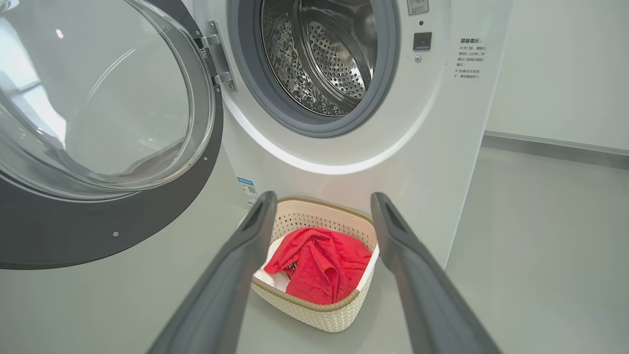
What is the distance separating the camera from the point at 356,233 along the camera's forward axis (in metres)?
0.554

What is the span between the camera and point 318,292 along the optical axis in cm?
49.4

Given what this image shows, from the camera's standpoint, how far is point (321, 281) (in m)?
0.493

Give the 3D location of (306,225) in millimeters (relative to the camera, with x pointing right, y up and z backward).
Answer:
(-18, -73, -625)

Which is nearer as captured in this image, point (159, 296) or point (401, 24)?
point (401, 24)

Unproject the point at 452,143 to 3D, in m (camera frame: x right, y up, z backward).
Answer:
(0.210, 0.082, -0.365)

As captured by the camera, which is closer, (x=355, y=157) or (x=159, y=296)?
(x=355, y=157)

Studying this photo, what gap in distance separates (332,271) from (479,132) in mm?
343

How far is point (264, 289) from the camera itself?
0.445m

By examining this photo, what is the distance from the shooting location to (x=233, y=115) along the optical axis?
55.9 centimetres

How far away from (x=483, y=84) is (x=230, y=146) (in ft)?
1.821

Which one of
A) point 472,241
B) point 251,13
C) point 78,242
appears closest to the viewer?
point 78,242

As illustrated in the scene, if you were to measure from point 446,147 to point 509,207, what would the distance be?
48.2cm

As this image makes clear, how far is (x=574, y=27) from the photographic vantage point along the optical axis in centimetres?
62.5

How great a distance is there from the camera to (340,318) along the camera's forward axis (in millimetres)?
437

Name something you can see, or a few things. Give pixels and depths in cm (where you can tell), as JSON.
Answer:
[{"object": "washing machine", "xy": [442, 147], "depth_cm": 37.6}, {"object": "perforated steel drum", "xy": [319, 54]}]

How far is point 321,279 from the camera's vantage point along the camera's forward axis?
493 millimetres

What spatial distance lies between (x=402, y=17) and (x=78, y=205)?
1.639 ft
